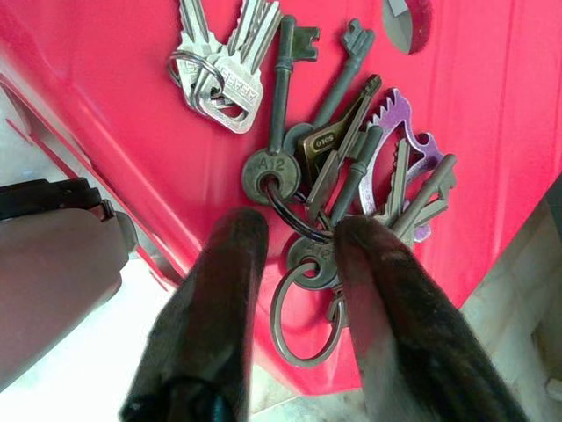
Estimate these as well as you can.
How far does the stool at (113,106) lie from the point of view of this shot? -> approx. 9.7 centimeters
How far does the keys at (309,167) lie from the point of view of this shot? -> approx. 12.1 centimeters
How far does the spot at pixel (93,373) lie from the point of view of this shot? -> approx. 53.2 centimeters
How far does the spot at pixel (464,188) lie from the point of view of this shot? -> approx. 17.0 centimeters
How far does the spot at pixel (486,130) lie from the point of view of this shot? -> approx. 17.3 centimeters
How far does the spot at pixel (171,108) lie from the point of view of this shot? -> approx. 10.4 centimeters
